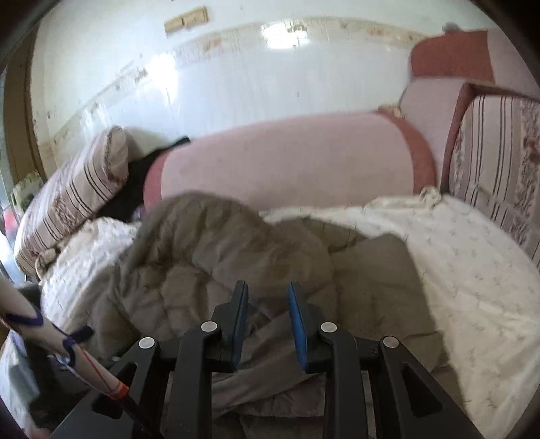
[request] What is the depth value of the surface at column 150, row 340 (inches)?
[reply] 2.6
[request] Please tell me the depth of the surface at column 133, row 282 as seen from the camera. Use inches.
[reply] 7.2
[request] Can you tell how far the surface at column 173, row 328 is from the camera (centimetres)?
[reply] 14.7
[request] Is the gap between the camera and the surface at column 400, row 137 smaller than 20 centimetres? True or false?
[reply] false
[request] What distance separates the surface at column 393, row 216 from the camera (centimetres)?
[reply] 37.1
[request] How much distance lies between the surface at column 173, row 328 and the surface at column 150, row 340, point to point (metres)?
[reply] 0.095
